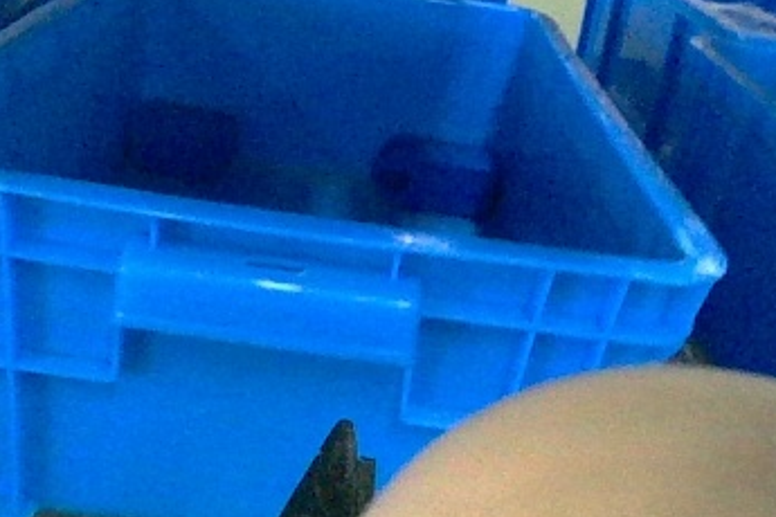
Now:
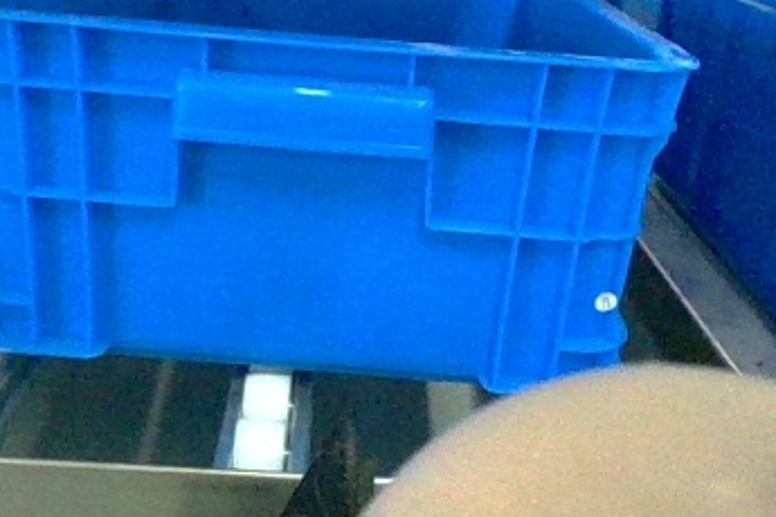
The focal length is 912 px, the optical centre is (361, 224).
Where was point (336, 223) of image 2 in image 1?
[299, 410]
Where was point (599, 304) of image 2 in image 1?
hidden
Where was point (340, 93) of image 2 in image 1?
[310, 288]
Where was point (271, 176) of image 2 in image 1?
[227, 359]
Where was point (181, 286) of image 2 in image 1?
[121, 458]
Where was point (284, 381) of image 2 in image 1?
out of view
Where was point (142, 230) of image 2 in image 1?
[79, 400]
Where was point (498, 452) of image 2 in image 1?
on the gripper
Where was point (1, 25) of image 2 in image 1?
out of view
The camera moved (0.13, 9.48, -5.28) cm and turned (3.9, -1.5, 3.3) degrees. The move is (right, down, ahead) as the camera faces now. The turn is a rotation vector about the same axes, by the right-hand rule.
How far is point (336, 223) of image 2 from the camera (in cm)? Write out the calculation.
Same point in image 1: (299, 410)
Lens distortion: small
With the camera's turn undone = (299, 410) rotated by (-3.9, 1.5, -3.3) degrees = (335, 478)
Shift in y = 478 - 223 = 255 px
Pixels from centre = 478 - 224 = 254 px
Depth = (focal length * move down - pixels from centre * move ahead) / shift = (912 * 9.48 - 254 * (-5.28)) / 255 = (8645.76 - (-1341.12)) / 255 = 9986.88 / 255 = 39.2 cm
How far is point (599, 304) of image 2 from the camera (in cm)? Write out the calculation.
Same point in image 1: hidden, so can't triangulate
Depth by eye ~ 40.8 cm
